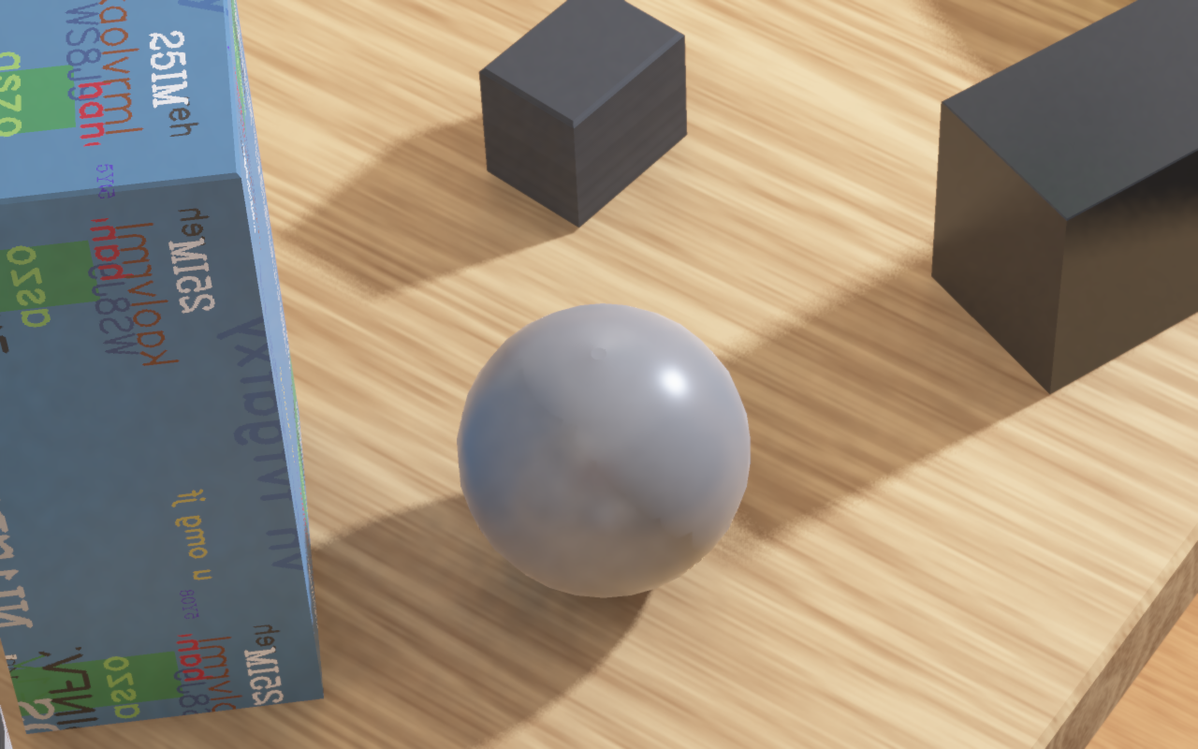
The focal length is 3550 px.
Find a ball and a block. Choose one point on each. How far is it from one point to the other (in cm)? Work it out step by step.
Ball: at (604, 450), depth: about 77.3 cm
Block: at (584, 105), depth: about 87.2 cm
Gap across the image: about 8.3 cm
Depth gap = 87.2 - 77.3 = 9.9 cm
Total distance = sqrt(gap across the image^2 + depth gap^2) = sqrt(8.3^2 + 9.9^2) = 12.9 cm
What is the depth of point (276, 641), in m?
0.785
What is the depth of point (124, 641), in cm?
77.9
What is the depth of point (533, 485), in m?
0.777
